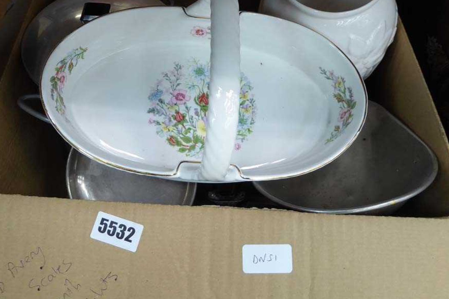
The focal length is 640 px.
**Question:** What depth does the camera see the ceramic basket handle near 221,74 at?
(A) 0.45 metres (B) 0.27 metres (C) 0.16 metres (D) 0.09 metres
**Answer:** A

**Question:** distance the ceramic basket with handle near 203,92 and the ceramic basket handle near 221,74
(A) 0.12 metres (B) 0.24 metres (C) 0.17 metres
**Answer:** C

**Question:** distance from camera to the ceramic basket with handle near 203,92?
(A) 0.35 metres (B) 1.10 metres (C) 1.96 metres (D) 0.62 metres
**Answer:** D

